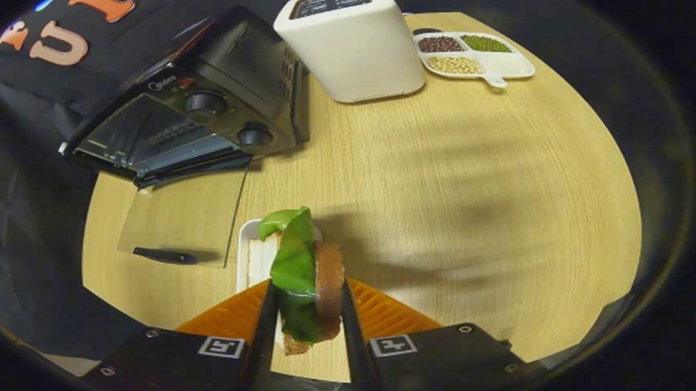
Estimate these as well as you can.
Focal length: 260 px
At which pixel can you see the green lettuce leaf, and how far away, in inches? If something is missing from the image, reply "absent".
(306, 276), 5.1 in
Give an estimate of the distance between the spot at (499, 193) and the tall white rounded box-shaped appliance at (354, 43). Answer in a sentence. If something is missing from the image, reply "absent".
The Euclidean distance from the spot at (499, 193) to the tall white rounded box-shaped appliance at (354, 43) measures 8.2 in.
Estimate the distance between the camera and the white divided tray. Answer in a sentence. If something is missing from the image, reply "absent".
The range from the camera to the white divided tray is 9.9 in.
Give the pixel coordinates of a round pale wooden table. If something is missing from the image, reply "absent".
(430, 159)
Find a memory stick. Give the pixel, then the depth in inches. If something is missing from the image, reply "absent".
absent
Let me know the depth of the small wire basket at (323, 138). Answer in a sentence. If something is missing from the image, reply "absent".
absent
